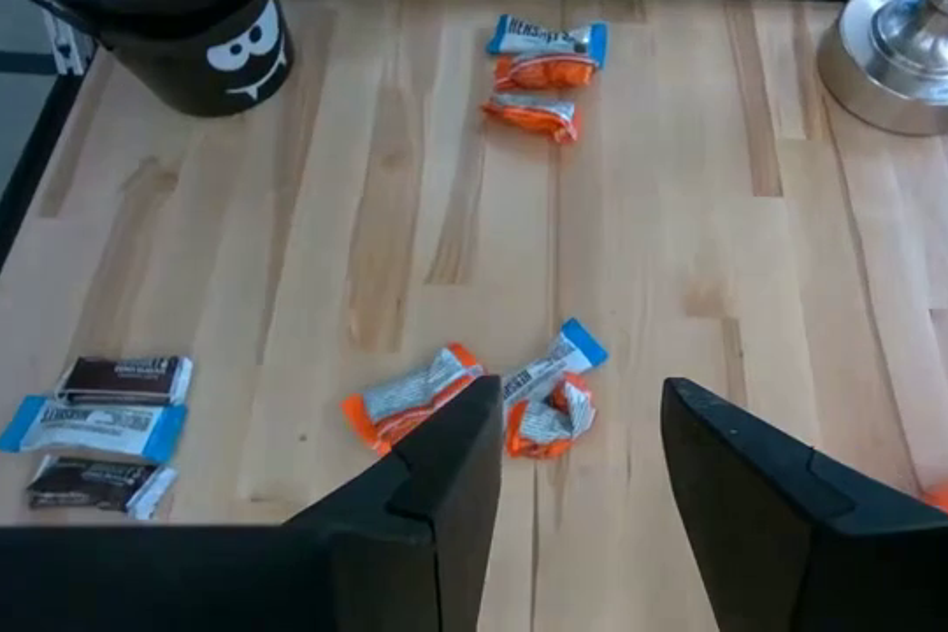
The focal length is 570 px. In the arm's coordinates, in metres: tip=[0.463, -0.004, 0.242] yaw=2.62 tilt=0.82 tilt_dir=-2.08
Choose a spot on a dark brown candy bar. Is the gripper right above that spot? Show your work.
Dark brown candy bar: pixel (146, 380)
Spot straight below the gripper: (564, 530)
Error right in the image ≈ -0.253 m
Error up in the image ≈ 0.079 m
Image right, in the arm's axes = (cos(yaw), sin(yaw)) = (cos(2.62), sin(2.62)) = (-0.867, 0.498)
Image up, in the arm's axes = (-sin(yaw), cos(yaw)) = (-0.498, -0.867)
Move = error right · image right + error up · image up = -0.253 · (-0.867, 0.498) + 0.079 · (-0.498, -0.867) = (0.180, -0.194) m
Target = tip + move = (0.463, -0.004) + (0.180, -0.194) = (0.643, -0.198) m
Length of the move = √(0.180² + (-0.194)²) = 0.265 m
Lined up (within 0.02 m)? 0.265 ≥ 0.02, so no
